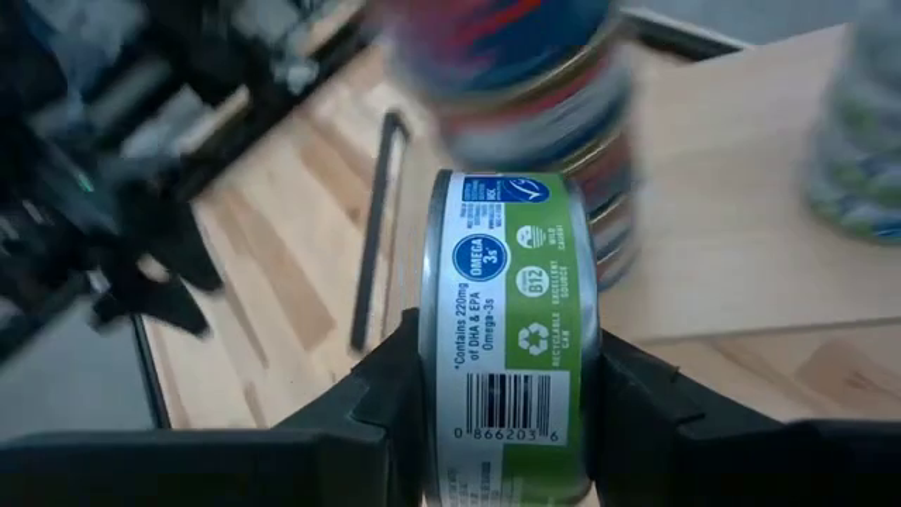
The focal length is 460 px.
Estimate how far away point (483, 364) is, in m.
0.083
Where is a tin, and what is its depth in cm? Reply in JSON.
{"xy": [510, 324], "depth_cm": 8.4}
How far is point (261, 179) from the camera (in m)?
0.702
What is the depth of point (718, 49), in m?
0.491
